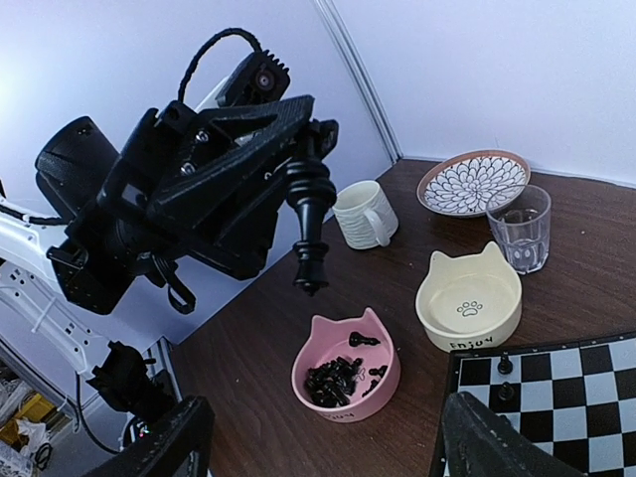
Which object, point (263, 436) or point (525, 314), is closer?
point (525, 314)

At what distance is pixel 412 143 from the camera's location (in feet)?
2.622

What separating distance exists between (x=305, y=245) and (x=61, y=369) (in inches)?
29.83

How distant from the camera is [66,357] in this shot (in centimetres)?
34.5

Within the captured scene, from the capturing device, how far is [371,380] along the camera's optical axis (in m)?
0.362

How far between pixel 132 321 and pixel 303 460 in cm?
48.9

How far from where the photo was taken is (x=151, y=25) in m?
0.502

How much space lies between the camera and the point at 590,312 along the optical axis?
0.288 meters

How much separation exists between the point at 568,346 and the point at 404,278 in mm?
260

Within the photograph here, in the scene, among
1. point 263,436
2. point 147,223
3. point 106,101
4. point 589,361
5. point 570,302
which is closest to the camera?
point 147,223

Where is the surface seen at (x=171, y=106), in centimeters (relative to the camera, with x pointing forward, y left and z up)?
(15.9, 8.1, 6.9)

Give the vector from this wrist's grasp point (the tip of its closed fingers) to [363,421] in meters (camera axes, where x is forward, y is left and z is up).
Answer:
(0.239, -0.043, -0.150)

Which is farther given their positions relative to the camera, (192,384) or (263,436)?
(192,384)

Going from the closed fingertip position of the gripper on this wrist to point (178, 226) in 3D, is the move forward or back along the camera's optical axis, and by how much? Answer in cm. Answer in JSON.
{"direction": "forward", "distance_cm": 5.2}

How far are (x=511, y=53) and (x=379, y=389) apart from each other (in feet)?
1.793

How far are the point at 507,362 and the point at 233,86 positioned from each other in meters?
0.332

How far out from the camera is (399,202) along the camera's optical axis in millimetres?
661

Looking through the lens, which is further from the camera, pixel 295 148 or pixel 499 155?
pixel 499 155

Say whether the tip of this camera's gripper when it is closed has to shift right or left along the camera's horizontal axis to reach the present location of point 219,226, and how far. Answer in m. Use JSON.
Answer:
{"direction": "left", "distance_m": 0.052}

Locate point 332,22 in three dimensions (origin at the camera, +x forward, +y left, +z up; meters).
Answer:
(0.694, -0.022, 0.508)

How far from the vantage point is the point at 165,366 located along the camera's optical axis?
570 mm

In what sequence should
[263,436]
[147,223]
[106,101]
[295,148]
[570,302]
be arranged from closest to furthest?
1. [295,148]
2. [147,223]
3. [570,302]
4. [263,436]
5. [106,101]

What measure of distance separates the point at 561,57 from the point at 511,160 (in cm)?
21.3

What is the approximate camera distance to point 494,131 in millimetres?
584

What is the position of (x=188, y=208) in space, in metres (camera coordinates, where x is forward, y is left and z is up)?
(0.139, 0.059, 0.012)

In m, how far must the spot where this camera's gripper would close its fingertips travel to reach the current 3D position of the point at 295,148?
0.097

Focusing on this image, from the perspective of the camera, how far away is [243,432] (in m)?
0.382
